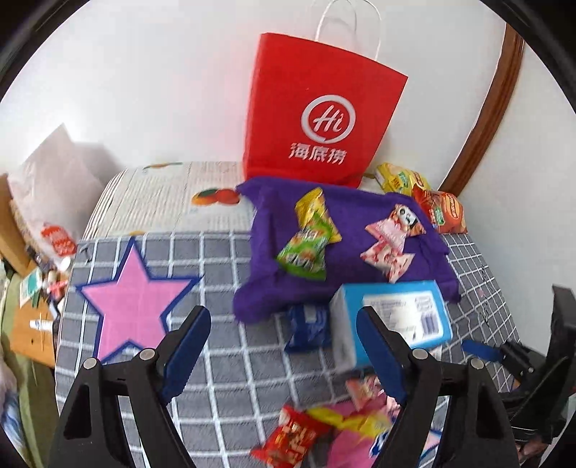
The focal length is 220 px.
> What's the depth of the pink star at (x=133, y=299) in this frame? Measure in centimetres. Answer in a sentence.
The pink star at (x=133, y=299) sits 22.3 cm from the camera.
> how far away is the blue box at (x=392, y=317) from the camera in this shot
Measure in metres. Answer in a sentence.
From the viewpoint of this photo, the blue box at (x=392, y=317) is 0.213 m away.
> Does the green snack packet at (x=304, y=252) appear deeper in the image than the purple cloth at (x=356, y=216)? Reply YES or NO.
NO
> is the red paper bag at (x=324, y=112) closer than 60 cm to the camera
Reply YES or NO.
YES
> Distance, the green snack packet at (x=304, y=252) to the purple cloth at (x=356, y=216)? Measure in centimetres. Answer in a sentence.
Taking depth into account, the green snack packet at (x=304, y=252) and the purple cloth at (x=356, y=216) are 17.8 cm apart.
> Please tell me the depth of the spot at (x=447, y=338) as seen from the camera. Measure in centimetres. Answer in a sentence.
The camera is separated from the spot at (x=447, y=338) by 20.8 cm.
